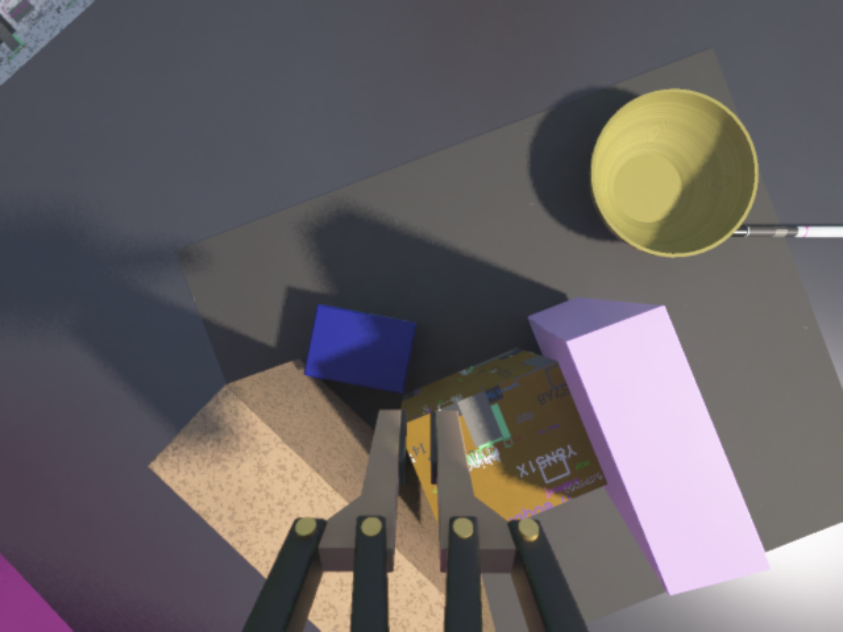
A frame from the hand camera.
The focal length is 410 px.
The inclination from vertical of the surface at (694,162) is 54 deg.
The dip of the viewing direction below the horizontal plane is 89 deg.
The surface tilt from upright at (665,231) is 54 deg.
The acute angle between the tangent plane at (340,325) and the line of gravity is 90 deg.
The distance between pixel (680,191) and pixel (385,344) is 0.23 meters.
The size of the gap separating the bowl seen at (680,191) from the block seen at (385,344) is 0.13 meters.
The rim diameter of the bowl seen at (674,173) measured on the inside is 0.10 meters.
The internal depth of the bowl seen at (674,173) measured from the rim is 0.03 meters.
